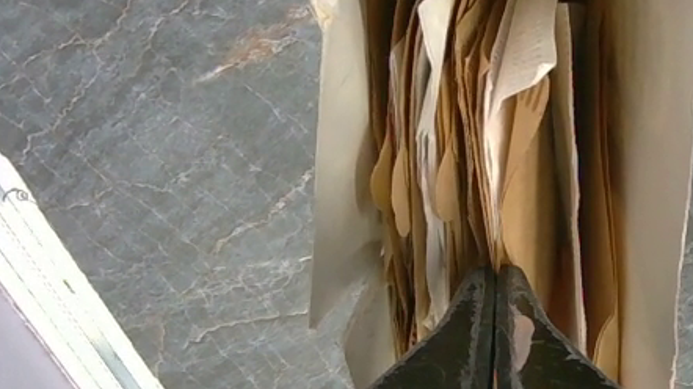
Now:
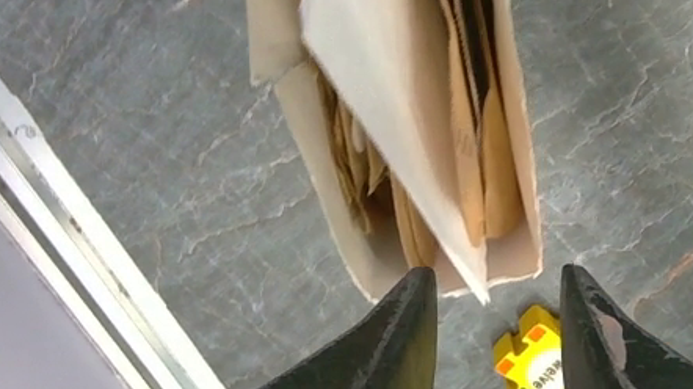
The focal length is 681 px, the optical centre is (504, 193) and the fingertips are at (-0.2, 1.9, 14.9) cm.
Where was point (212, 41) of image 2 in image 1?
[244, 120]
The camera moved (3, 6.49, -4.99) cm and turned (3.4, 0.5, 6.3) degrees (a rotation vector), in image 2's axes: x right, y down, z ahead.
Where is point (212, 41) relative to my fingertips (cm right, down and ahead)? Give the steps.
Match in image 1: (244, 120)
Lens distortion: small
With the camera's turn undone = (244, 120) rotated by (-3.4, -0.5, -6.3) degrees = (234, 190)
Parallax in y = 190 - 41 = 149 px
Pixels from centre = 190 - 193 = -3 px
Depth = (focal length * move down - pixels from centre * move ahead) / parallax = (681 * 6.49 - (-3) * (-4.99)) / 149 = (4419.69 - 14.97) / 149 = 4404.72 / 149 = 29.6 cm
Right of the camera = (x - centre x) * depth / focal length = (212 - 504) * 29.6 / 681 = -12.7 cm
Down from the camera = (y - centre y) * depth / focal length = (41 - 193) * 29.6 / 681 = -6.6 cm
From the fingertips = (right, down, depth) - fingertips = (-12.7, -6.6, 29.6) - (-0.2, 1.9, 14.9) = (-12.5, -8.5, 14.7) cm
Would closing now pinch that exact spot? no
